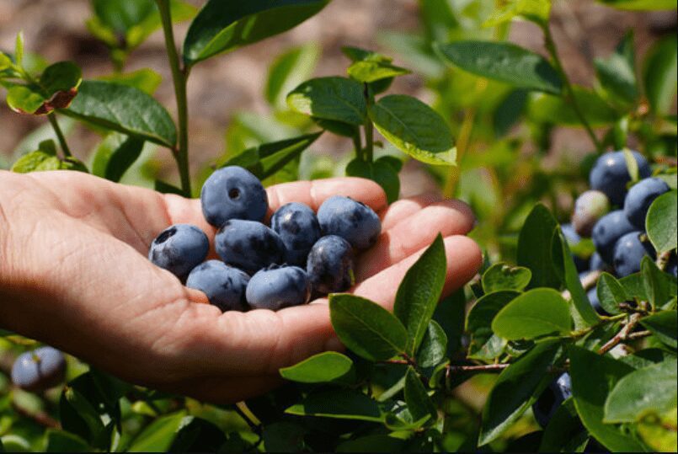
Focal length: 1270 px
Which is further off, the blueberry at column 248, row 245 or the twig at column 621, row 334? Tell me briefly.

I think the blueberry.

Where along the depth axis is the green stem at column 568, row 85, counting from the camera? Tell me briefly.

Somewhere near 44.2 cm.

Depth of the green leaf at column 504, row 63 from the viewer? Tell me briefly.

44.0 cm.

